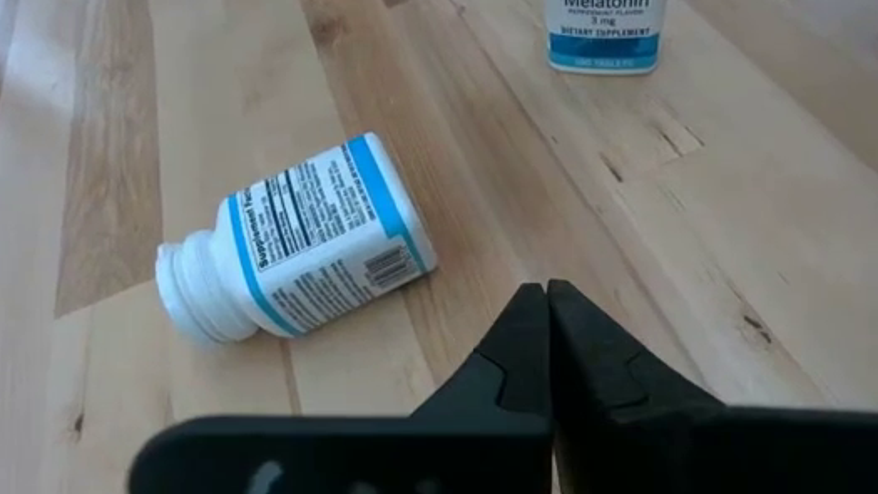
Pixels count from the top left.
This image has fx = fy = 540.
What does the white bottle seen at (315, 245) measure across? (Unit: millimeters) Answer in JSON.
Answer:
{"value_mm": 53}
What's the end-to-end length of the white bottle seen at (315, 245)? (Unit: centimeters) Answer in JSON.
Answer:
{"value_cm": 8.4}
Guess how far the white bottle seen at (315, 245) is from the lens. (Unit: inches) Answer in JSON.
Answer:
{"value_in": 6.6}
